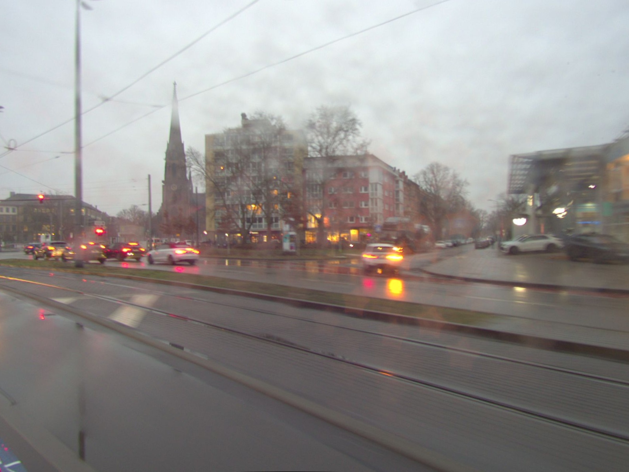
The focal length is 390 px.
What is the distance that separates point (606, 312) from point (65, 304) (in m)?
12.1

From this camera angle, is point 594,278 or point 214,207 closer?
point 594,278

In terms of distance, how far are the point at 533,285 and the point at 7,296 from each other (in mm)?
16751

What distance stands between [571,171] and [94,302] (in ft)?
130

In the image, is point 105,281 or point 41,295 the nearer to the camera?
point 41,295

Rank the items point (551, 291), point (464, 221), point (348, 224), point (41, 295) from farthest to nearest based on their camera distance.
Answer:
point (348, 224) > point (464, 221) > point (551, 291) > point (41, 295)

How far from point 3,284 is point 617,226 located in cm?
3629

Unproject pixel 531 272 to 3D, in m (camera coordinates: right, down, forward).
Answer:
(10.16, 1.68, 19.09)

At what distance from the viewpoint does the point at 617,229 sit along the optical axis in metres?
28.5

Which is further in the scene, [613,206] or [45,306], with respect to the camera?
[613,206]

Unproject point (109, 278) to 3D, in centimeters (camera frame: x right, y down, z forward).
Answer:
(-833, 168, 1547)

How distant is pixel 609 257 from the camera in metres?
22.5

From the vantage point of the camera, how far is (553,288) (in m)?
13.9

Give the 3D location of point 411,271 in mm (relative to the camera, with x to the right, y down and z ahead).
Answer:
(4531, 1624, 18862)

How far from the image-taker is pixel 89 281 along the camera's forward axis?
14.9m

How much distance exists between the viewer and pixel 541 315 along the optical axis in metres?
7.99

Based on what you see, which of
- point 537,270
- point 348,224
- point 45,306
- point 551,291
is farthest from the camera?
point 348,224

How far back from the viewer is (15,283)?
14312 millimetres

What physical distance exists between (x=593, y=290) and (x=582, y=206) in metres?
20.2

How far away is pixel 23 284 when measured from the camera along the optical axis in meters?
13.8

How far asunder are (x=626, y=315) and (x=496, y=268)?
13.7 m

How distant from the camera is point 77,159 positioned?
784 inches

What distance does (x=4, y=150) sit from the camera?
1699cm
